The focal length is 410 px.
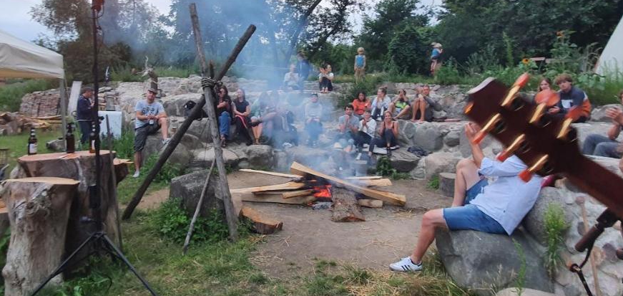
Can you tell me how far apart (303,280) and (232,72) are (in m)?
11.7

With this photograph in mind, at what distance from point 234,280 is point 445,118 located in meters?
7.54

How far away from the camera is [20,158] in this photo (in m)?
4.04

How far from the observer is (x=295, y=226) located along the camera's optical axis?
525 cm

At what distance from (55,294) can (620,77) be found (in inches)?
343

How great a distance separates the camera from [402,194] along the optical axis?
6.82 metres

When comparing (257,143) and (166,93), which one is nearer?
(257,143)

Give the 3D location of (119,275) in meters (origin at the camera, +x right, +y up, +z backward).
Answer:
(-1.72, -1.14, -3.74)

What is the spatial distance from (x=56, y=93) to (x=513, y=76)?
17252 millimetres

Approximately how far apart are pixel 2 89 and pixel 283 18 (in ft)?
44.6

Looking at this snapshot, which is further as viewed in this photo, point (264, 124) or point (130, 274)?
point (264, 124)

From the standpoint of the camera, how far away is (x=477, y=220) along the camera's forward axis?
335 centimetres

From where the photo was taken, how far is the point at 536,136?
3.46ft

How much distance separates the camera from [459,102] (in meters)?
9.95

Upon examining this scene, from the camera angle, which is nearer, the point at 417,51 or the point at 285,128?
the point at 285,128

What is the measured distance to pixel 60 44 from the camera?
59.7 feet

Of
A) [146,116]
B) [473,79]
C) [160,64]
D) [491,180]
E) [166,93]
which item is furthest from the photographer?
[160,64]

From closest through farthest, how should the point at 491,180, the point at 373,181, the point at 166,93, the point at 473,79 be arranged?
the point at 491,180, the point at 373,181, the point at 473,79, the point at 166,93

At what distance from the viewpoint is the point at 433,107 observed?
10218 millimetres

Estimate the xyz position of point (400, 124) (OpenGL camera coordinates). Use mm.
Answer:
(2101, 562, -9433)

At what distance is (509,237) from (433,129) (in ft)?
18.3

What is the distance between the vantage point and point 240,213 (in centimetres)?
503

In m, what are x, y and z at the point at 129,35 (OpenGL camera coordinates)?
(-9.02, 5.59, -20.05)
